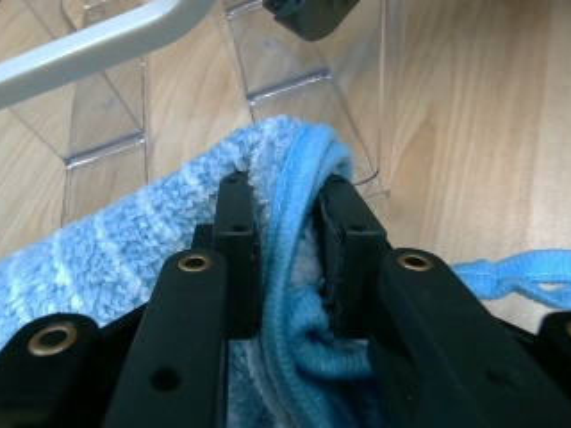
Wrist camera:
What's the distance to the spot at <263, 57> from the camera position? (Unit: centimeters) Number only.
20.8
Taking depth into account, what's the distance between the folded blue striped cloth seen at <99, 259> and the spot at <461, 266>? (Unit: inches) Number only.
4.3
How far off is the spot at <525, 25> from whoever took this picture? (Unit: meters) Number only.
0.180
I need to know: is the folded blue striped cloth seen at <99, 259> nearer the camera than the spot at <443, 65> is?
Yep.
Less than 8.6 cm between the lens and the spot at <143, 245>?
Nope.
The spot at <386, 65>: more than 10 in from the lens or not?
Nope.
